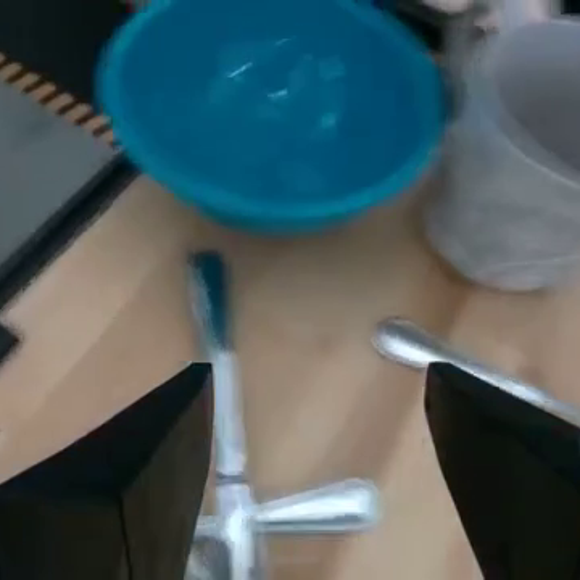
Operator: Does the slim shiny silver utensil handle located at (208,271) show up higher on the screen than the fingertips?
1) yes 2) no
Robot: 1) yes
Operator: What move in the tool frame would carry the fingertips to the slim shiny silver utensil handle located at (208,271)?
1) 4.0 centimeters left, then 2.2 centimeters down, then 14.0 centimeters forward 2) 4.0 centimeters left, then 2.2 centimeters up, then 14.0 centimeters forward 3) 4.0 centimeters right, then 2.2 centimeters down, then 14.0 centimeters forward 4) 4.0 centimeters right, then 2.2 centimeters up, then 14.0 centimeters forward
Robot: 1) 4.0 centimeters left, then 2.2 centimeters down, then 14.0 centimeters forward
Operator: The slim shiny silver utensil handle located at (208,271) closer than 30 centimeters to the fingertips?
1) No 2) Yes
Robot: 2) Yes
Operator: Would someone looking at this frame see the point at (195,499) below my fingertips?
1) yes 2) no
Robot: 1) yes
